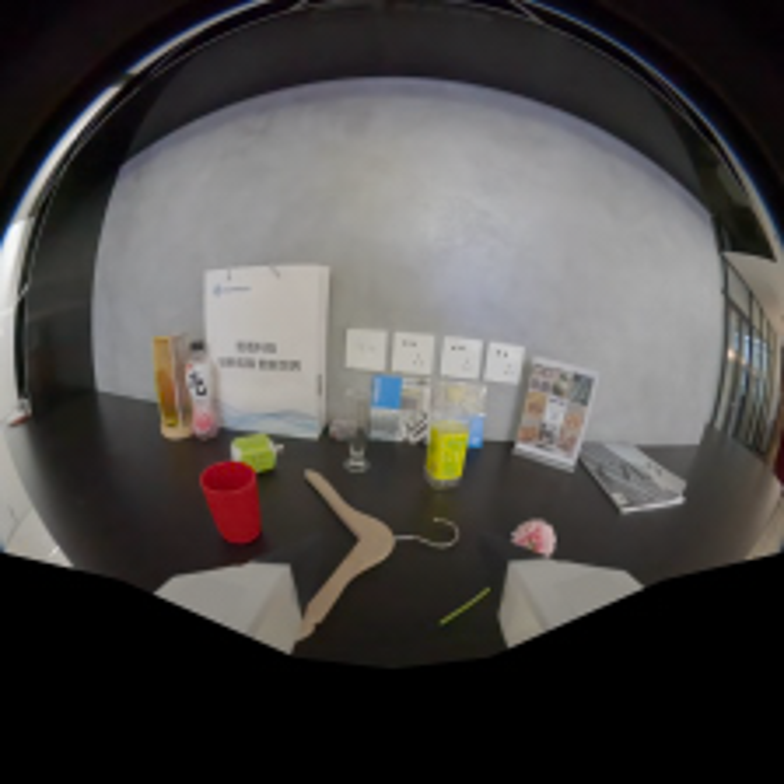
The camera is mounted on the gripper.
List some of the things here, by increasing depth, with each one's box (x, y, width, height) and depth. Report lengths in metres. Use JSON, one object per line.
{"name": "pink flower", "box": [511, 518, 45, 38], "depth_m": 0.336}
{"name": "red cup", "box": [200, 462, 62, 80], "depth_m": 0.347}
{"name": "wooden clothes hanger", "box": [298, 469, 160, 171], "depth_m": 0.349}
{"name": "yellow bottle", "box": [427, 420, 42, 70], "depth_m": 0.458}
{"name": "green box", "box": [231, 434, 45, 38], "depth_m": 0.466}
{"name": "gray magazine", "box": [581, 441, 105, 73], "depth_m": 0.493}
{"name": "clear plastic bottle", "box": [186, 340, 34, 101], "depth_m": 0.515}
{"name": "clear glass", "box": [343, 388, 28, 84], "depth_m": 0.526}
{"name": "white paper bag", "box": [203, 266, 126, 172], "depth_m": 0.546}
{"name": "photo display stand", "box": [514, 357, 84, 112], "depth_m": 0.564}

